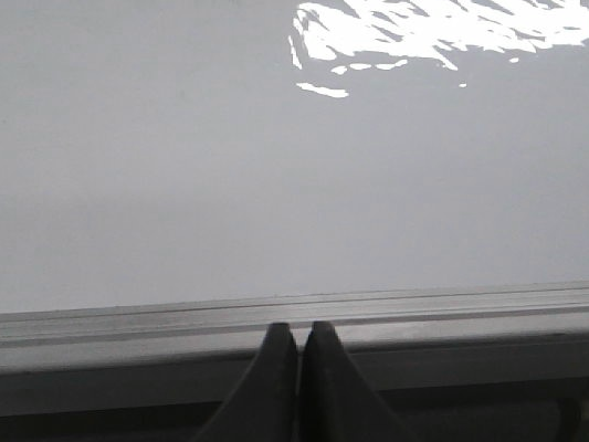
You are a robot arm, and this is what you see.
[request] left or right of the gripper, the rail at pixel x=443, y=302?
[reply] Right, as far as I can tell.
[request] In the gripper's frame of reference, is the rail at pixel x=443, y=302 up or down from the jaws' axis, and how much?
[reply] The gripper should go 2.5 cm down.
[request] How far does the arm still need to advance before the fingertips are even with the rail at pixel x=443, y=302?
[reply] 6.8 cm ahead.
